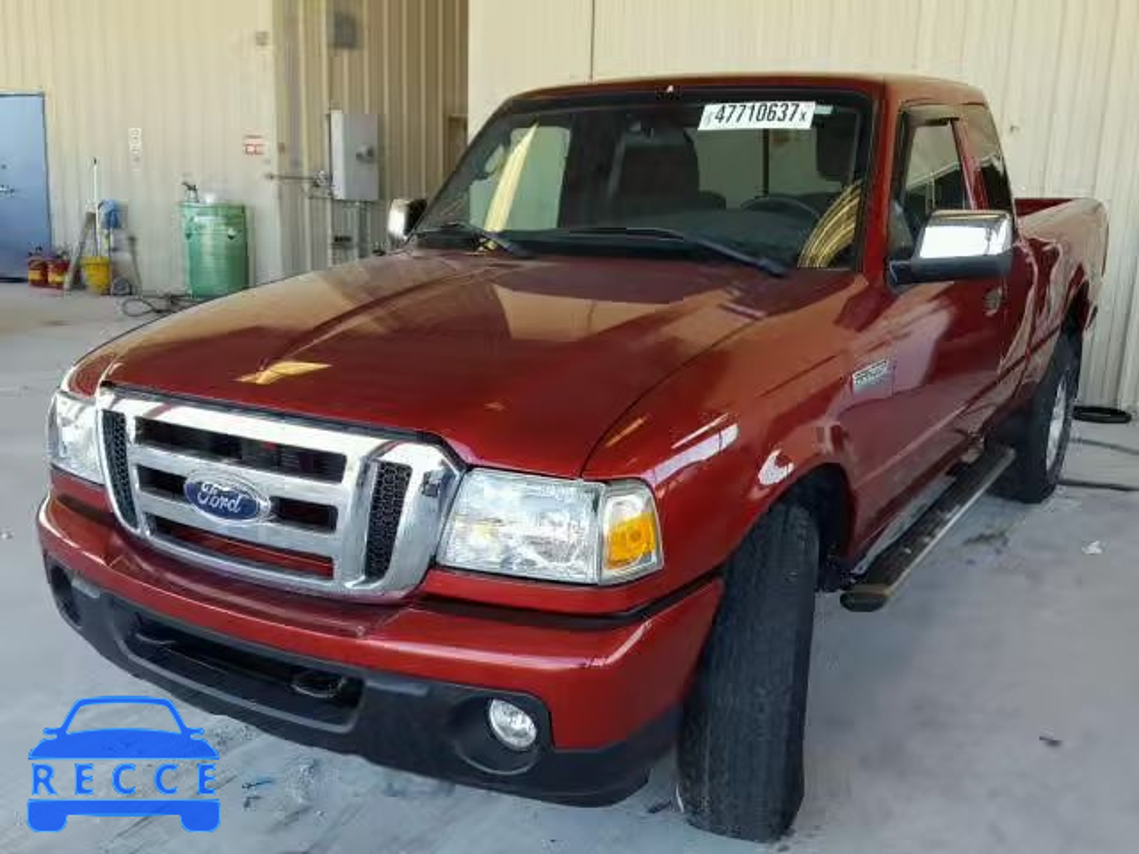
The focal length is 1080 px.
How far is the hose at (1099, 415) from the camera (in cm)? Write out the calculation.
Edge pixels: (1073, 413), (1132, 416)
Physical size ≈ 33.3 cm
Size in pixels = √((1132 - 1073)² + (416 - 413)²) = 59 px
Depth = focal length · physical size / size in pixels = 1080 · 33.3 / 59 = 609.6 cm
